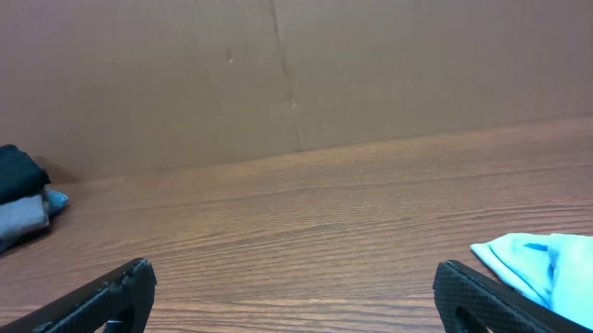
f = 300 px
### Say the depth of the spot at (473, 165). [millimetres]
approx. 467 mm

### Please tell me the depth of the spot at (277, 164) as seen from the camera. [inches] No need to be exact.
approx. 24 in

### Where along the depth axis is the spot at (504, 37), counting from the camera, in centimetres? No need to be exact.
approx. 51 cm

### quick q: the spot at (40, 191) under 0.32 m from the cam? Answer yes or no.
no

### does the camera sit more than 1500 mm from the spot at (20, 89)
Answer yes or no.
no

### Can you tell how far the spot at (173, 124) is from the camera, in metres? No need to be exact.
approx. 0.65 m

